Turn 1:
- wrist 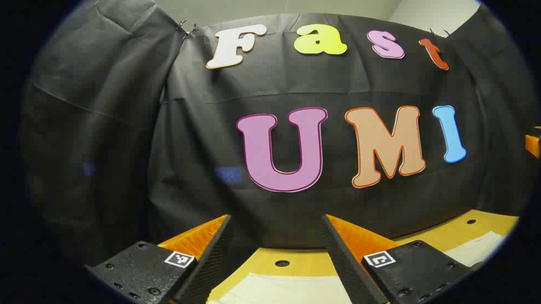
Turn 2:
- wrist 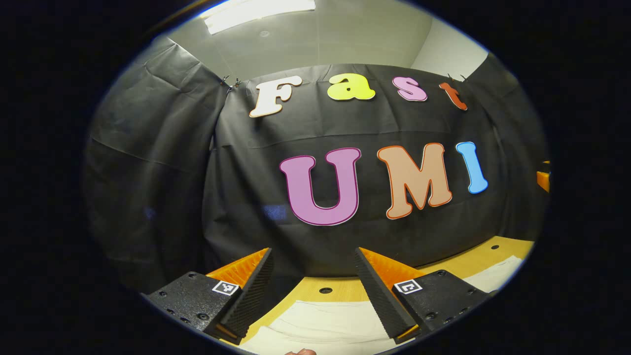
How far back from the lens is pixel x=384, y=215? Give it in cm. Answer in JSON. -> {"estimate_cm": 51.7}
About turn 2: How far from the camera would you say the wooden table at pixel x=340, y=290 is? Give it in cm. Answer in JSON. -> {"estimate_cm": 49.0}
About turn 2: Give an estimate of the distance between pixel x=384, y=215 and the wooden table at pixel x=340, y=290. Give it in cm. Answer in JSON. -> {"estimate_cm": 39.1}
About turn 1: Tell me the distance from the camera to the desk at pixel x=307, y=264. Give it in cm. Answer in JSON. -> {"estimate_cm": 51.1}
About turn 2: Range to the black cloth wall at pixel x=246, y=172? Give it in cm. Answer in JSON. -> {"estimate_cm": 63.1}
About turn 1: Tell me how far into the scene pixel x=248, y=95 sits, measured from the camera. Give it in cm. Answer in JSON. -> {"estimate_cm": 61.8}
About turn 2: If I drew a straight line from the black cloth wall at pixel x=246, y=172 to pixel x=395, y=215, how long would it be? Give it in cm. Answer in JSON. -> {"estimate_cm": 62.4}
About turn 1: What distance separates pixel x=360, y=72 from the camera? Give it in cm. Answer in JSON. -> {"estimate_cm": 54.9}
